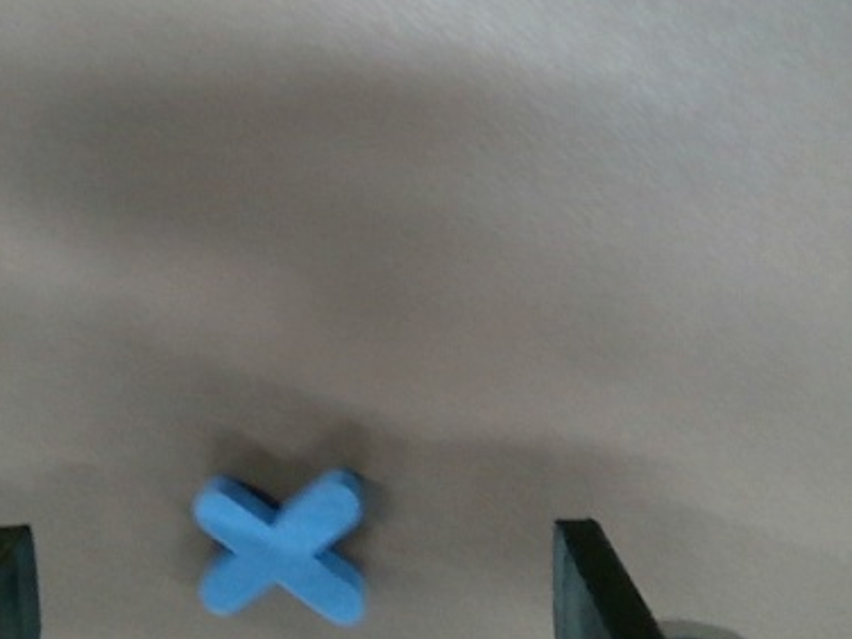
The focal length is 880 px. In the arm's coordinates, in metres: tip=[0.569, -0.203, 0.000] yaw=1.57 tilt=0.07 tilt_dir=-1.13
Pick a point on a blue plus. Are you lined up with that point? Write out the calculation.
Blue plus: pixel (270, 542)
Spot straight below the gripper: (295, 535)
Gap right in the picture ≈ -0.005 m
Gap up in the picture ≈ -0.001 m
Picture right, in the arm's axes = (cos(yaw), sin(yaw)) = (cos(1.57), sin(1.57)) = (0.001, 1.000)
Picture up, in the arm's axes = (-sin(yaw), cos(yaw)) = (-1.000, 0.001)
Move = gap right × picture right + gap up × picture up = -0.005 × (0.001, 1.000) + (-0.001) × (-1.000, 0.001) = (0.001, -0.005) m
New position = tip + move = (0.569, -0.203) + (0.001, -0.005) = (0.570, -0.208) m
Distance to move = √(0.001² + (-0.005)²) = 0.005 m
Lined up (within 0.02 m)? 0.005 < 0.02, so yes
